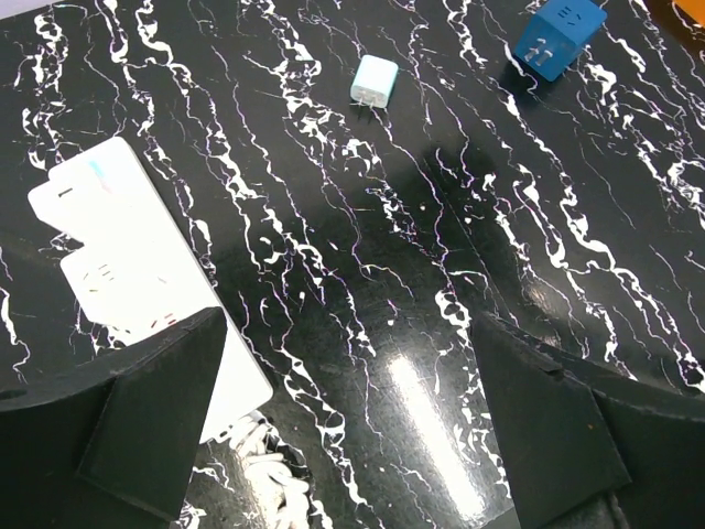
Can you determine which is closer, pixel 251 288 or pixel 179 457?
pixel 179 457

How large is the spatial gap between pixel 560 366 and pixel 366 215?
0.362 metres

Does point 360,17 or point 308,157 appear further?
point 360,17

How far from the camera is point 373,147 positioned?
46.9 centimetres

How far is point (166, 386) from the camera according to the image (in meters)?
0.104

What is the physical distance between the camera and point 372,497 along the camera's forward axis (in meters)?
0.377

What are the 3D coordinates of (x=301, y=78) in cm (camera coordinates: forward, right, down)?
(48.7, -6.0, -21.6)

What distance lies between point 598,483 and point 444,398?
0.341 meters

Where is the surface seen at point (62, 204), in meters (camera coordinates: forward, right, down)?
(0.345, -0.237, -0.052)

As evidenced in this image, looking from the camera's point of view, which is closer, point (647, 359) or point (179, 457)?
point (179, 457)

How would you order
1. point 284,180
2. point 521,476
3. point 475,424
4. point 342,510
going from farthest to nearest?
1. point 284,180
2. point 475,424
3. point 342,510
4. point 521,476

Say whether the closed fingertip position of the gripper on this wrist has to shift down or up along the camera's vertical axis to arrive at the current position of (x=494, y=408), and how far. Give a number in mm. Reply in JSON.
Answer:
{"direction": "down", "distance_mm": 23}

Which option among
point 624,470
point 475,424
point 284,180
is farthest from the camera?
point 284,180

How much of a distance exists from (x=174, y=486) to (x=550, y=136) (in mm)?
504

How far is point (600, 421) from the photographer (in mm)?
74

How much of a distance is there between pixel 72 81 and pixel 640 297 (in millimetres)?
655

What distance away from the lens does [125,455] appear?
8.5 cm

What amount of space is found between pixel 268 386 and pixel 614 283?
0.361 metres

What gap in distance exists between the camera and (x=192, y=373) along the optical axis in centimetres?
12.0

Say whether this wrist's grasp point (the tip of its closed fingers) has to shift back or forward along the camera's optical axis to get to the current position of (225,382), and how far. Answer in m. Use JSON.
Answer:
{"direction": "forward", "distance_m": 0.218}

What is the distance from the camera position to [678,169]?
0.480 m

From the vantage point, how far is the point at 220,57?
0.490m

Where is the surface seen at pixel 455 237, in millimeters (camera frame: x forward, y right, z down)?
(445, 105, -32)

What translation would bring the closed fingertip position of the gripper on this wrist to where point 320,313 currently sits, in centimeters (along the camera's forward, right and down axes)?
(26.8, -3.1, 2.4)

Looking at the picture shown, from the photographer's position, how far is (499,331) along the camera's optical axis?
0.125 metres

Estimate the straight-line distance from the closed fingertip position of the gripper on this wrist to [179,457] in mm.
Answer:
65

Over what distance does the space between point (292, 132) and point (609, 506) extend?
453 mm
